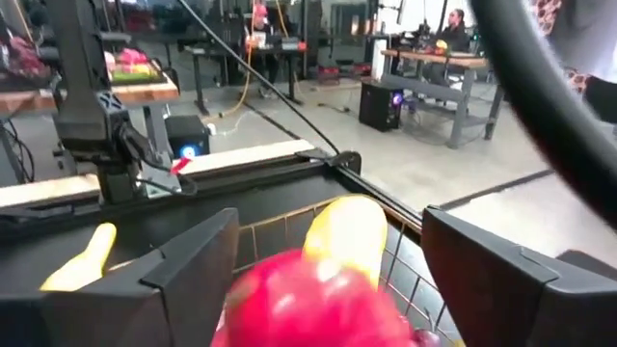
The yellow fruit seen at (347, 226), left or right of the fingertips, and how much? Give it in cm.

Something like 2 cm right.

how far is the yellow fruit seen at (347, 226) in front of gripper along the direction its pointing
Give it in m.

0.11 m from the fingertips.

